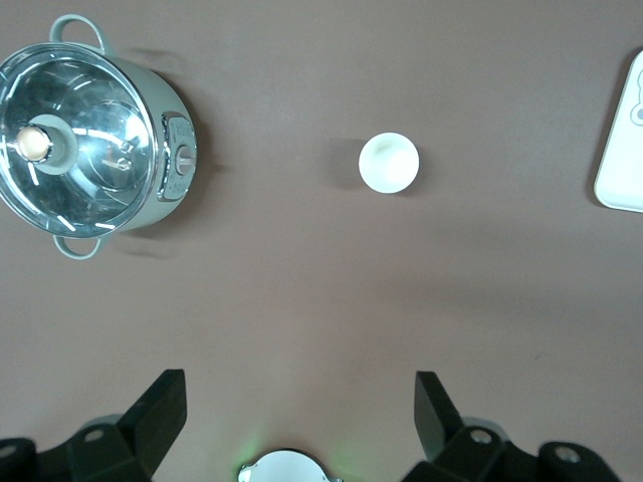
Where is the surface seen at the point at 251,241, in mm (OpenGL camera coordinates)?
(-118, 6, -633)

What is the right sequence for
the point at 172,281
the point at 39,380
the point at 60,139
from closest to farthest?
the point at 60,139 < the point at 172,281 < the point at 39,380

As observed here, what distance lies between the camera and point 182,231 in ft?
2.106

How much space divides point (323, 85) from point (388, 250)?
0.267 metres

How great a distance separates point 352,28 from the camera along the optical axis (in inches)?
21.63

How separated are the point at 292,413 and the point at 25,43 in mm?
743

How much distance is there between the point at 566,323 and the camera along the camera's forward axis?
609 mm

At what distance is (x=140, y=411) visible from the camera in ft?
0.389

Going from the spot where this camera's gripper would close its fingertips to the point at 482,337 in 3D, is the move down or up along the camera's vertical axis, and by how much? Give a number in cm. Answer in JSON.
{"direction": "down", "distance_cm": 8.8}

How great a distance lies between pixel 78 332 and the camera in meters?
0.704

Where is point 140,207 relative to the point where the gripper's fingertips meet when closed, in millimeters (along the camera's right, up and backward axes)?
(-230, 112, -341)

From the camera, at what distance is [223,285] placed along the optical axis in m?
0.655

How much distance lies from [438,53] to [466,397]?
1.784 ft

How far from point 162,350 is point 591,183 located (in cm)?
74.6

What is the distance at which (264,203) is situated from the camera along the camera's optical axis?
618mm

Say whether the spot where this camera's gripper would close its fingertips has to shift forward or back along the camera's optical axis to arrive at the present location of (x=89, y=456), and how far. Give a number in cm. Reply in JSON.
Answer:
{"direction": "back", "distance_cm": 6.8}

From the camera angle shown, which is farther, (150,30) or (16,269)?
(16,269)

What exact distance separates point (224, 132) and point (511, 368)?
0.596 meters

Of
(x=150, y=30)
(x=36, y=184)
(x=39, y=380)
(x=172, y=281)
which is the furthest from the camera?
(x=39, y=380)

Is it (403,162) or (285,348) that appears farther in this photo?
(285,348)

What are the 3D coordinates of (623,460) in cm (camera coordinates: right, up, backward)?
(50.0, -36.0, -64.9)

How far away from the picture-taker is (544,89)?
1.774 ft

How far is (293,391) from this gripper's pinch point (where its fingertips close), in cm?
55.8

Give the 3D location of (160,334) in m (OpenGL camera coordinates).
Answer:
(-0.292, -0.159, -0.688)

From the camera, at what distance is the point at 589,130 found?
546 millimetres

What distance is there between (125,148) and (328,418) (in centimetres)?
55.2

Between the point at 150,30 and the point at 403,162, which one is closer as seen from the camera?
the point at 403,162
